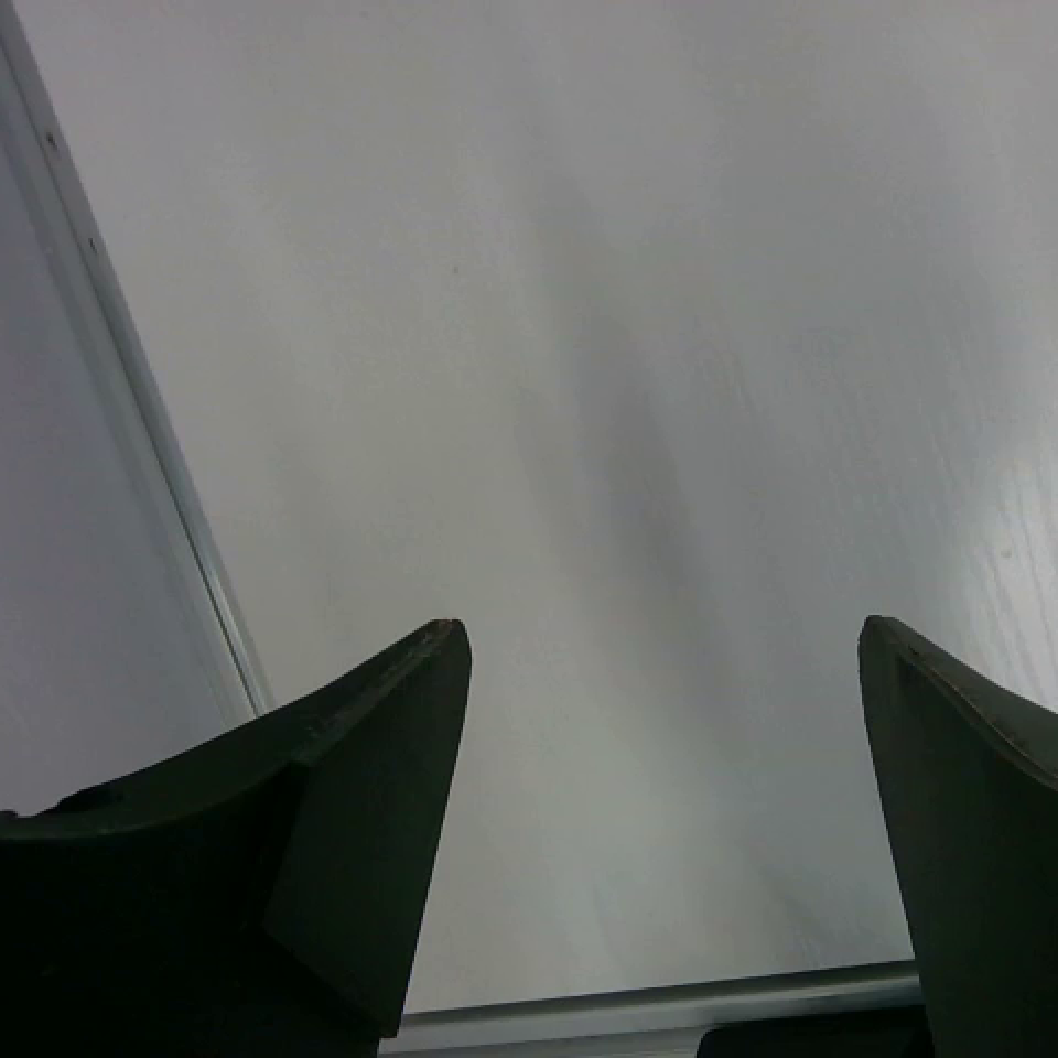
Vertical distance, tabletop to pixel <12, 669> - 1.5 inches
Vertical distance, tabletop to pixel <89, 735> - 0.8 inches
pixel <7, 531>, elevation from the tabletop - 0.8 inches
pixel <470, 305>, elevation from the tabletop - 0.0 inches
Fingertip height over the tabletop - 4.9 inches
